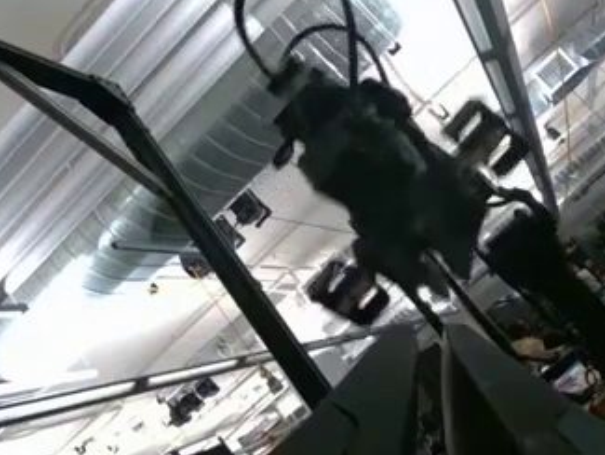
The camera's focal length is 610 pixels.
- Does the spot at pixel [215, 351] appear deeper in the image than the spot at pixel [56, 142]?
[A] Yes
[B] No
- A
- Where along the depth axis is the spot at pixel [103, 441], counting from the camera?
[A] 4.6 m
[B] 8.3 m
- A
- Estimate the camera's range to the spot at pixel [501, 41].
[A] 3.1 m
[B] 1.5 m
- A
- Compare the depth of the spot at pixel [239, 191] and the spot at pixel [544, 41]; which is closer to the camera?
[A] the spot at pixel [239, 191]
[B] the spot at pixel [544, 41]
- A
